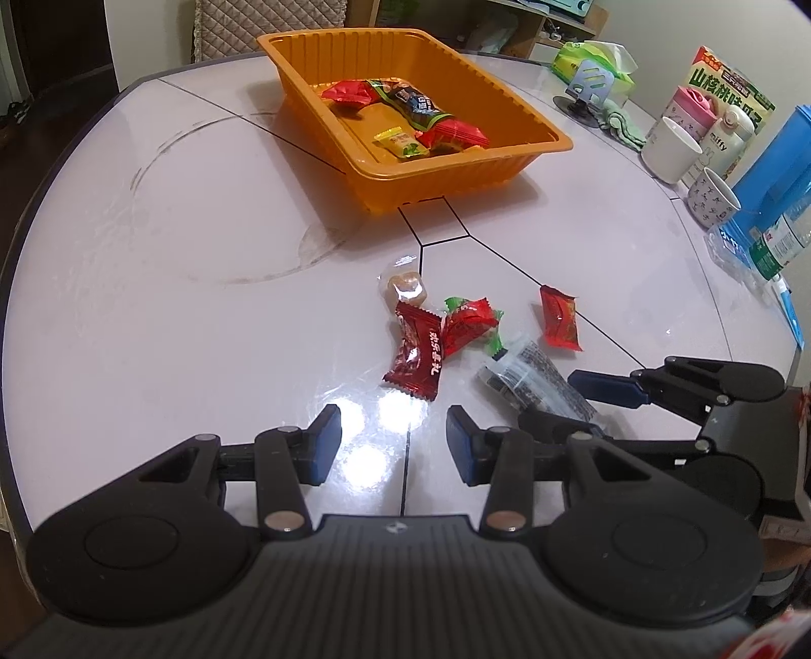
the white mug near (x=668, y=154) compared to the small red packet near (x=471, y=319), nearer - The small red packet.
